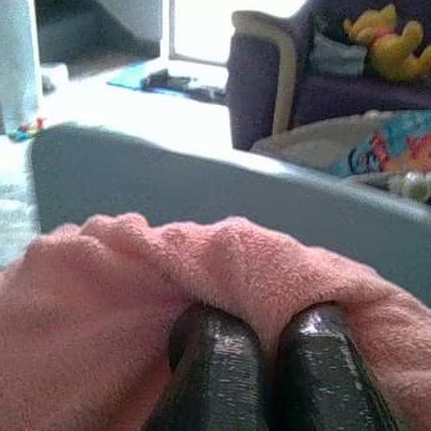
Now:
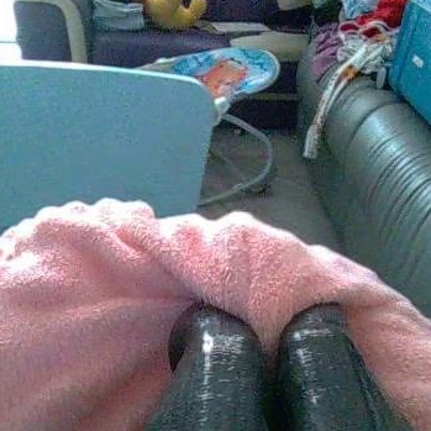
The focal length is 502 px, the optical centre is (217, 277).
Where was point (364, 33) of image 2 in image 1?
out of view
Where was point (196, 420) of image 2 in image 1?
on the gripper
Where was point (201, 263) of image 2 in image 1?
moved
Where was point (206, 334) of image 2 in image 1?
moved
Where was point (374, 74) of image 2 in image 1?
out of view
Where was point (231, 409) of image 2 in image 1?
on the gripper
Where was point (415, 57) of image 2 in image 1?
out of view
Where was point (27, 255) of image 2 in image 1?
moved
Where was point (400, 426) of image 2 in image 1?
on the gripper
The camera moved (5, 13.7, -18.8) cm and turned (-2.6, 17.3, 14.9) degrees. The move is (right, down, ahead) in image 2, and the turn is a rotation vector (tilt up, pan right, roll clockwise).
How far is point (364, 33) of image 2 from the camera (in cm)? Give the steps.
In image 1: out of view, so can't triangulate
Depth: about 129.0 cm
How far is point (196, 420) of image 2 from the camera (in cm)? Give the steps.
In image 1: it moves with the camera, so can't triangulate
Depth: about 6.2 cm
